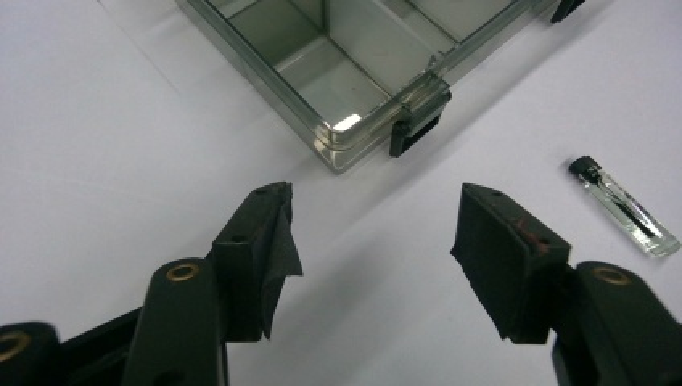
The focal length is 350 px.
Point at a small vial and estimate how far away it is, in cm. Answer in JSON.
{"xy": [624, 208], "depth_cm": 15.2}
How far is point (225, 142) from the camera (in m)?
0.16
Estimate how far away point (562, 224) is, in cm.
15.1
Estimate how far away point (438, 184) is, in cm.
15.4
